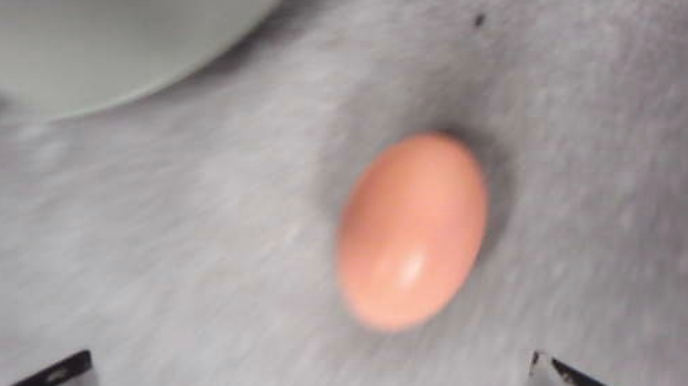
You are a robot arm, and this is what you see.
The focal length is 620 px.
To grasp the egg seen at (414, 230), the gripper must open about 0.042 meters.
